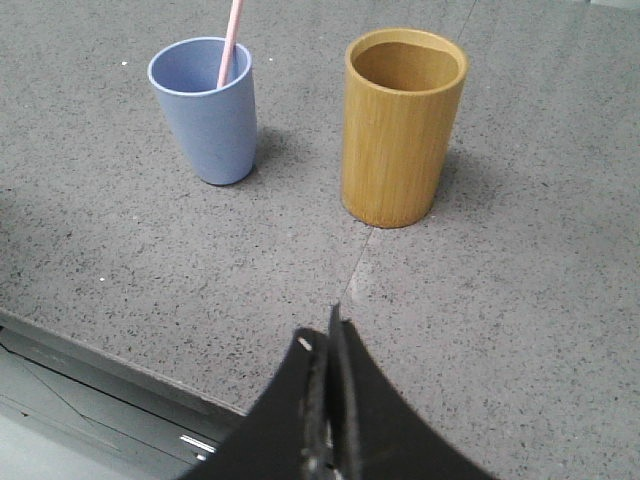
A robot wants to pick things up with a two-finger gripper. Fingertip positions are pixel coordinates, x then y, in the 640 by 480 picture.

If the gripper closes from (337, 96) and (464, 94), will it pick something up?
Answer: Yes

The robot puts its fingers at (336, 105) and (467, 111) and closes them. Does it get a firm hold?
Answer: Yes

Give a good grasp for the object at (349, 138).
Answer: [[338, 90], [465, 101]]

